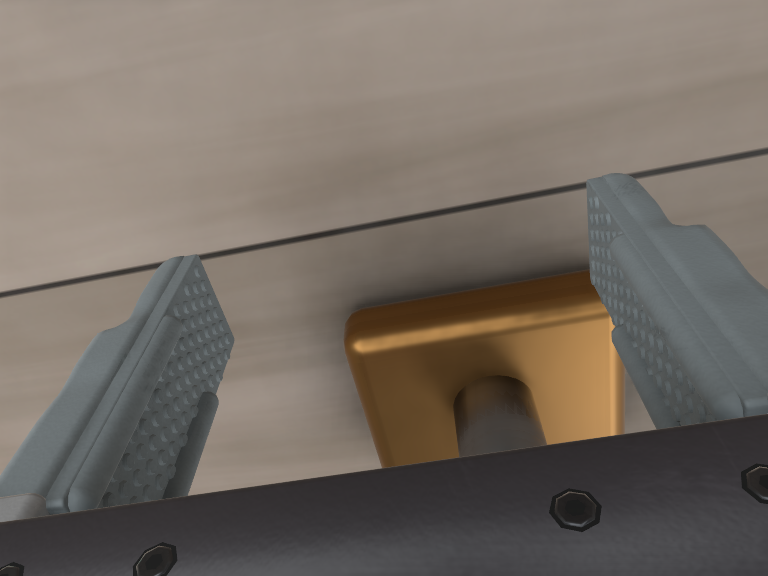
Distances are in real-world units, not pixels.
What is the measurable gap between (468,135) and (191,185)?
0.09 meters

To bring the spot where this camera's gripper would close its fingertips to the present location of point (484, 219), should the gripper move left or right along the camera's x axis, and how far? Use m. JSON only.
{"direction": "right", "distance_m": 0.032}

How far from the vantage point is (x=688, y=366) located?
0.287 ft

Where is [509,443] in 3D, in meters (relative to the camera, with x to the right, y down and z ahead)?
(0.040, 0.050, 0.194)

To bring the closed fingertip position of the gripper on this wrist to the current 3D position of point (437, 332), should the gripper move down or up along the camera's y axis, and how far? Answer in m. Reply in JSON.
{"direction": "down", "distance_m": 0.021}

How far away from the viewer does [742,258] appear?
0.22 metres

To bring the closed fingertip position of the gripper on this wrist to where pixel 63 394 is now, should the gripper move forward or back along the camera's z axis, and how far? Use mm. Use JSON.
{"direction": "back", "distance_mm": 42}

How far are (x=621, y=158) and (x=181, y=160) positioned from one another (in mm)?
144

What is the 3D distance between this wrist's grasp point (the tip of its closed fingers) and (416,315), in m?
0.06

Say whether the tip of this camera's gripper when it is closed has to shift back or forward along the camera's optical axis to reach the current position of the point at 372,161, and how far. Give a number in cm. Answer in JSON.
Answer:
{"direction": "forward", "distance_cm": 4.6}

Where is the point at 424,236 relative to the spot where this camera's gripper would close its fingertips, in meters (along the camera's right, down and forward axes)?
(0.011, -0.013, 0.062)

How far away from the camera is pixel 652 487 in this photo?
0.06 meters

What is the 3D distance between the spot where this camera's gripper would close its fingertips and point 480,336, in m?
0.07

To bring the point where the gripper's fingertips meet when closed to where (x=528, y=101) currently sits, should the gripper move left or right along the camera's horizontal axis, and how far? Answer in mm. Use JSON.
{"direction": "right", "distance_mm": 42}

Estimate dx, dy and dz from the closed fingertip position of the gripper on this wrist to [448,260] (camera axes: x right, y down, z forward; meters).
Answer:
(0.020, -0.004, 0.067)

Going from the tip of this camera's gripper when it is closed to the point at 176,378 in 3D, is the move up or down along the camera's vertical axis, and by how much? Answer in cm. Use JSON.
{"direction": "down", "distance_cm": 2.5}

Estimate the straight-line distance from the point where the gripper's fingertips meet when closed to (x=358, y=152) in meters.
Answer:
0.06

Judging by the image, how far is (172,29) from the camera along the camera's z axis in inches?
7.00

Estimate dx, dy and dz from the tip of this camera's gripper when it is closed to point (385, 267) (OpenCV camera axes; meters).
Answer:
(-0.002, -0.002, 0.069)

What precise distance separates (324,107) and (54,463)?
0.13 metres
